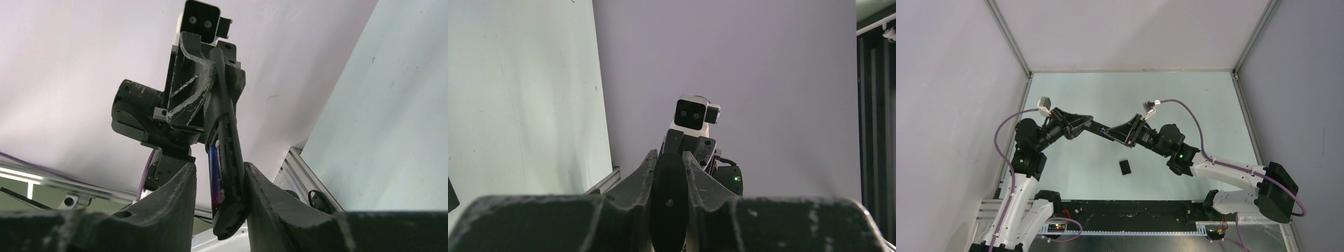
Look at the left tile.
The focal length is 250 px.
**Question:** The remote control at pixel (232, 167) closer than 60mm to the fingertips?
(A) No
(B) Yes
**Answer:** B

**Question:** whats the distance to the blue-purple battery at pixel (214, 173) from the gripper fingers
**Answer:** 1.2cm.

